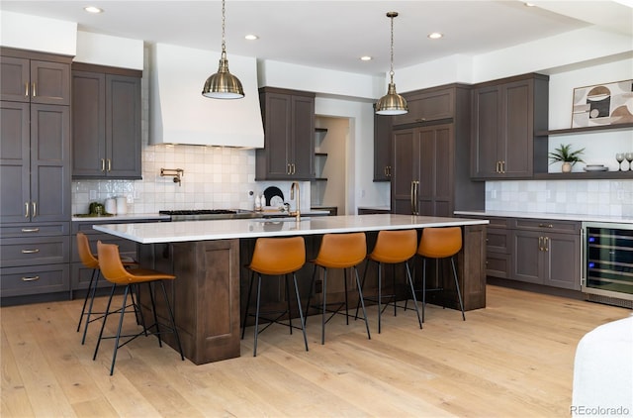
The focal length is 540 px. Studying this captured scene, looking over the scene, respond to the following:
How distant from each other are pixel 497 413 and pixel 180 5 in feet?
14.1

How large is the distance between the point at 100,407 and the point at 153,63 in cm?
458

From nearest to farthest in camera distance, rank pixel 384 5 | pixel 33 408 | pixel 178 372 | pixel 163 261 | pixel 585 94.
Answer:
pixel 33 408 < pixel 178 372 < pixel 163 261 < pixel 384 5 < pixel 585 94

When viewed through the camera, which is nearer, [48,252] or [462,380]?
[462,380]

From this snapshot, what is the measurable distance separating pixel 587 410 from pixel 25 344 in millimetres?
3934

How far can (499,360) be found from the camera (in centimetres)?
366

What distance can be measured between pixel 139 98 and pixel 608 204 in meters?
5.44

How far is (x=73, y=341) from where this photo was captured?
409cm

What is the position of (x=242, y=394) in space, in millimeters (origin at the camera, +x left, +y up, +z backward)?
(417, -1050, -3031)

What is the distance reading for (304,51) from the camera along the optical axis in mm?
6641

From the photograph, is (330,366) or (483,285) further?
(483,285)

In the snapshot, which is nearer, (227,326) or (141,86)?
(227,326)

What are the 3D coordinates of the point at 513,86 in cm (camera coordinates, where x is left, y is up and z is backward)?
(-241, 149, -653)

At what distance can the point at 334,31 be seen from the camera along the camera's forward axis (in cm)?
582

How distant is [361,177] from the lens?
853 cm

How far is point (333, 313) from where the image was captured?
477 centimetres

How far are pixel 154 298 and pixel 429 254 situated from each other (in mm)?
2365

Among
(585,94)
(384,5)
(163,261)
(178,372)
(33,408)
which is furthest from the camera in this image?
(585,94)

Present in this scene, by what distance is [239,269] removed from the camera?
409cm

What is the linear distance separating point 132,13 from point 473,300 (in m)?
4.32

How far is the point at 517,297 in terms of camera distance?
19.2 feet

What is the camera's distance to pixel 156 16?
17.3 feet

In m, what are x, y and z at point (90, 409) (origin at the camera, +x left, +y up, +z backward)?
(1.19, -1.06, -2.82)
